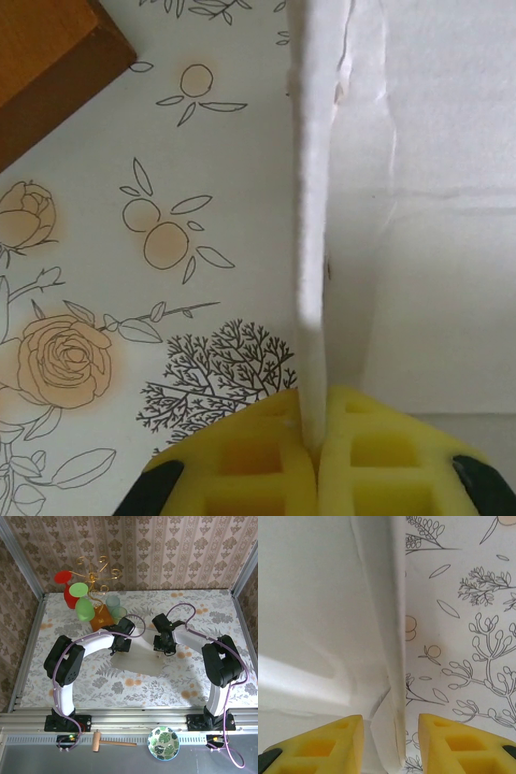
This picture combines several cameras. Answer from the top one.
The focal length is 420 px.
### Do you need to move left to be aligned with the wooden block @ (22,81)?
Yes.

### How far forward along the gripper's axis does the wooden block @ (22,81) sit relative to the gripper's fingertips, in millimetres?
27 mm.

